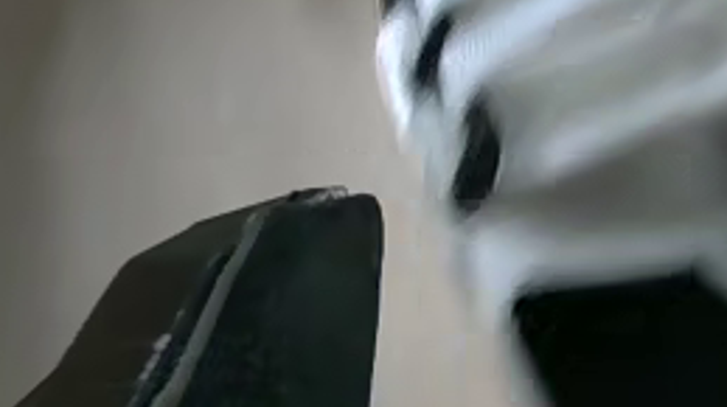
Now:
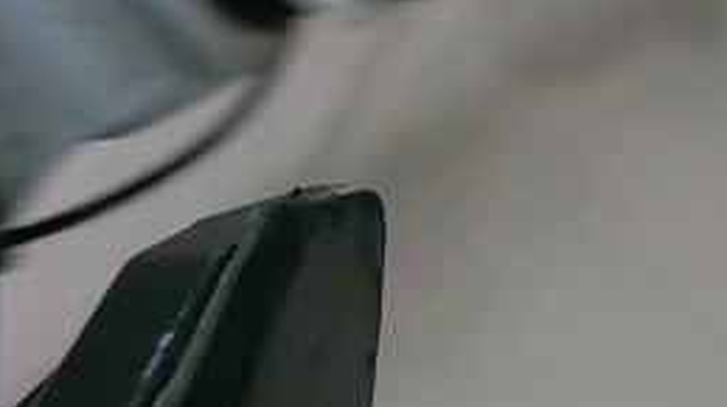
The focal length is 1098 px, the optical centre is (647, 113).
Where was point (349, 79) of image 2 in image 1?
out of view
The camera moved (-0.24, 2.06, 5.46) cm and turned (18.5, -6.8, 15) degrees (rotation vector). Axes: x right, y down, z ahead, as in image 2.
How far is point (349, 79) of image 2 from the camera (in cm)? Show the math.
In image 1: out of view, so can't triangulate
Depth by eye ≈ 32.8 cm
